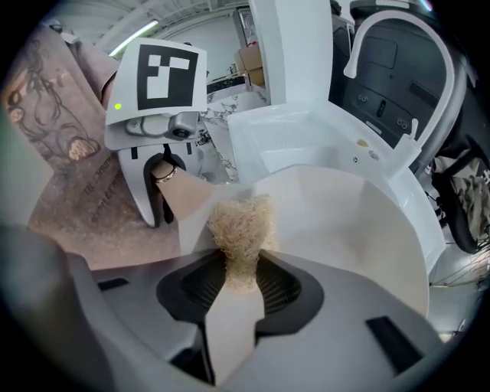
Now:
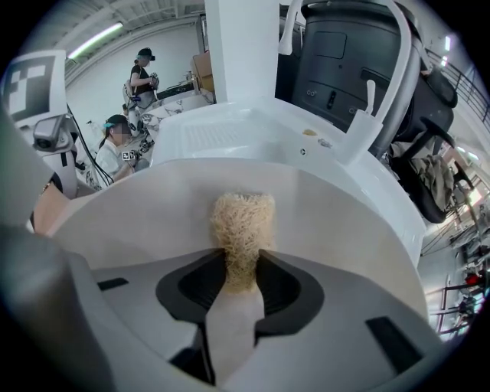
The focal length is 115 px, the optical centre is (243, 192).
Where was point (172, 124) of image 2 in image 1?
[239, 122]
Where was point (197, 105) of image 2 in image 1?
[253, 102]
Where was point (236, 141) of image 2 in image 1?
[299, 143]
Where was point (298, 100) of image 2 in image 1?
[349, 103]
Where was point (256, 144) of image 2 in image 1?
[315, 147]
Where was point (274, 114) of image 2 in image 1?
[331, 120]
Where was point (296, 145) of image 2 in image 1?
[350, 153]
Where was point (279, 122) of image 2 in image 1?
[335, 129]
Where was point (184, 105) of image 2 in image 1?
[239, 100]
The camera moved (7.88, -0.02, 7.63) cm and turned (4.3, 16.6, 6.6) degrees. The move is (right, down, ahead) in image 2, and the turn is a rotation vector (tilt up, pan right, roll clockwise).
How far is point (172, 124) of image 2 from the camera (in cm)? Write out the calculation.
Match in image 1: (239, 122)
Lens distortion: too large to triangulate
Depth ≈ 33.2 cm
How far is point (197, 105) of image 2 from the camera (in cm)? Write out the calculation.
Match in image 1: (253, 102)
Lens distortion: too large to triangulate
Depth ≈ 58.8 cm
